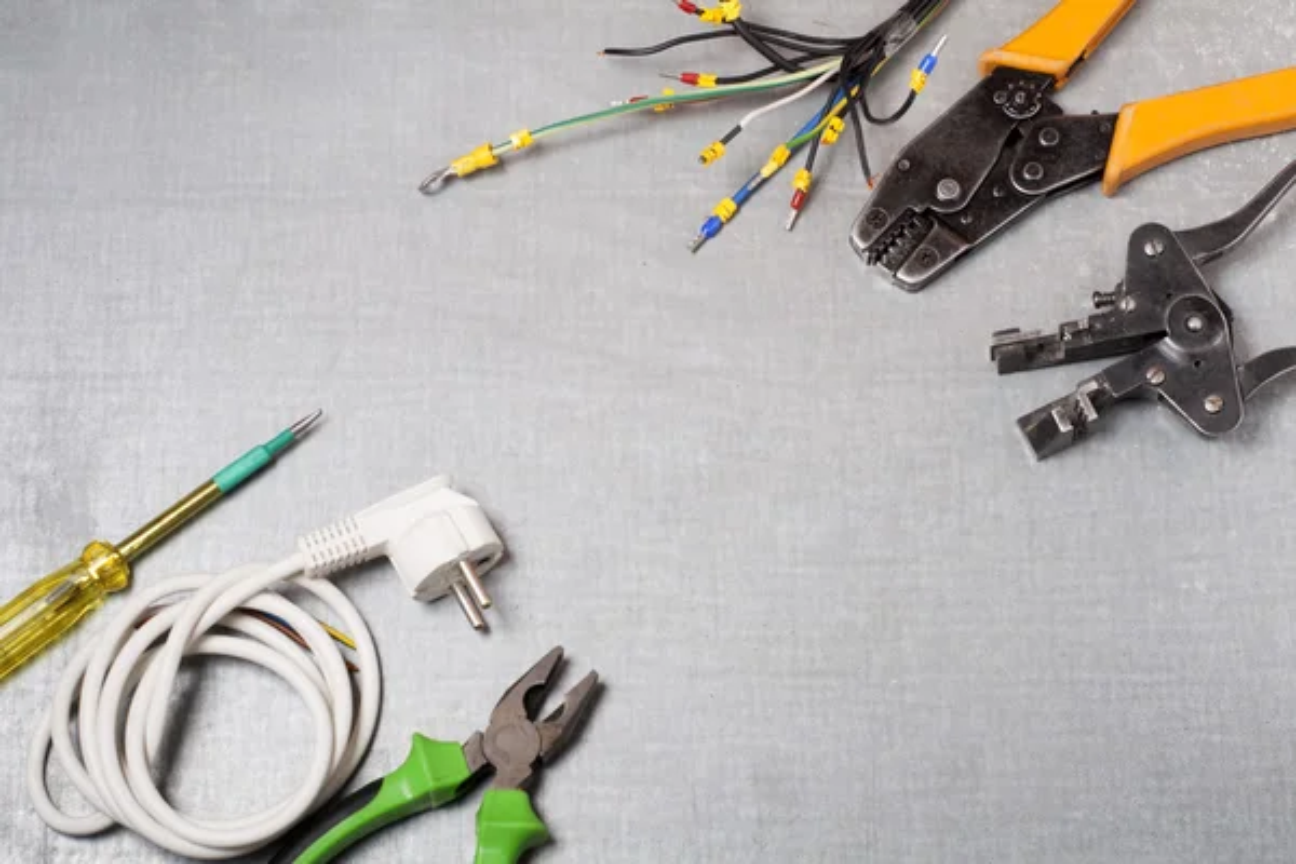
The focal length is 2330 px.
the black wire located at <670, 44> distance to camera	30.5in
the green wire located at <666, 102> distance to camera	30.1in
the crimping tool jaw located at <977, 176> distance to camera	29.9in
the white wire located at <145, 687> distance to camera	26.7in
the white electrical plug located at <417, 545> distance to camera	27.4in
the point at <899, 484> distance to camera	29.2in
